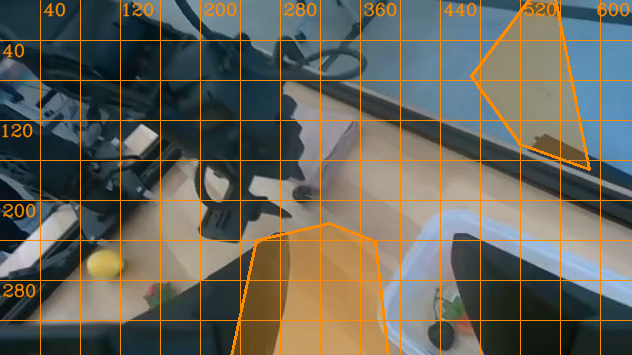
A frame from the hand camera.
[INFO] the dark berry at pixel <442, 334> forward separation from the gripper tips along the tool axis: 16 cm.
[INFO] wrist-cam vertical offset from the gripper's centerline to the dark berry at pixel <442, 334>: 18 cm down.
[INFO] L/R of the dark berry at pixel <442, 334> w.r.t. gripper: Right.
